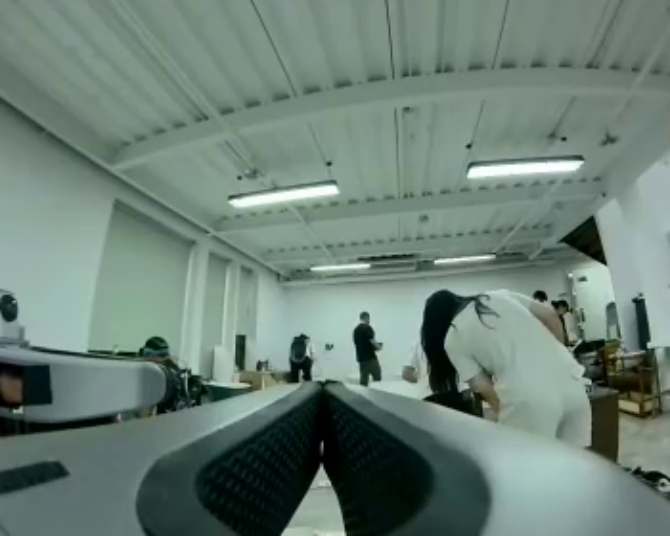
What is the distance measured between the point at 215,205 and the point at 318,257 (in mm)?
1834

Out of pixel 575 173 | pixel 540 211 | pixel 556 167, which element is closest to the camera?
pixel 556 167

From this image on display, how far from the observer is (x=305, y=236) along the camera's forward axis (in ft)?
13.920

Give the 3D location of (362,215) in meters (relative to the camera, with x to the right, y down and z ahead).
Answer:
(0.353, -0.659, 3.549)

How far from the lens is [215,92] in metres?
1.794

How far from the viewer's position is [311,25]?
1.339 m

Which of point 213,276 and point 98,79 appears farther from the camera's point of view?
point 213,276

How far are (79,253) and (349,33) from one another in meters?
2.802

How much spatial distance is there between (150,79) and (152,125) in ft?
1.740

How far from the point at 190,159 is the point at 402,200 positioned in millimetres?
2494

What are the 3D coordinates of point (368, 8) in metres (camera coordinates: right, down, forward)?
(0.202, -1.456, 1.236)

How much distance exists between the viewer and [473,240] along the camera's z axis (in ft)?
14.753

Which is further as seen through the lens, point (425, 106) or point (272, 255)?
point (272, 255)

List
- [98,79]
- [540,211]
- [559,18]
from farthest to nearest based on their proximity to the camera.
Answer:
[540,211]
[98,79]
[559,18]

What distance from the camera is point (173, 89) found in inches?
65.96

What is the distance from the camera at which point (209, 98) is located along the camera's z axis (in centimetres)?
183.9

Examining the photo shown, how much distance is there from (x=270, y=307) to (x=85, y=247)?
337.7 centimetres

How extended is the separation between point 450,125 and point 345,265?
2.855m

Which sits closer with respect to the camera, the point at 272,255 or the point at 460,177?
the point at 460,177

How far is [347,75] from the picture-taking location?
1724 millimetres

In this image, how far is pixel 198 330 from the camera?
3569mm

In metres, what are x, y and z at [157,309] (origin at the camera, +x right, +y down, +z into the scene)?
(-2.106, 0.532, 3.106)

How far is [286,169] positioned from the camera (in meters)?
2.814
